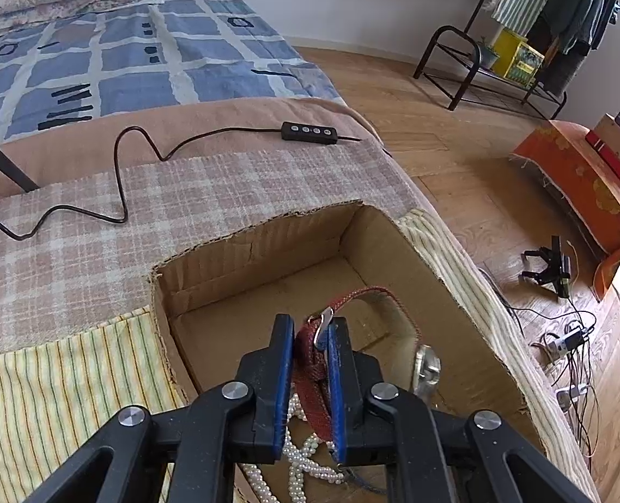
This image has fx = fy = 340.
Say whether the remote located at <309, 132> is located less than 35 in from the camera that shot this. Yes
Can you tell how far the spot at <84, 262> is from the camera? The camera is 220 mm from the spot at <84, 262>.
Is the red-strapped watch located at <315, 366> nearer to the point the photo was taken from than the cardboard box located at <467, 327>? Yes
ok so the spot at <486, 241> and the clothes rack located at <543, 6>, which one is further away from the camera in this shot That would be the clothes rack located at <543, 6>.
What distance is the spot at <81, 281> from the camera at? Estimated at 211 mm.
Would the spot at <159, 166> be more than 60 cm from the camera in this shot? No
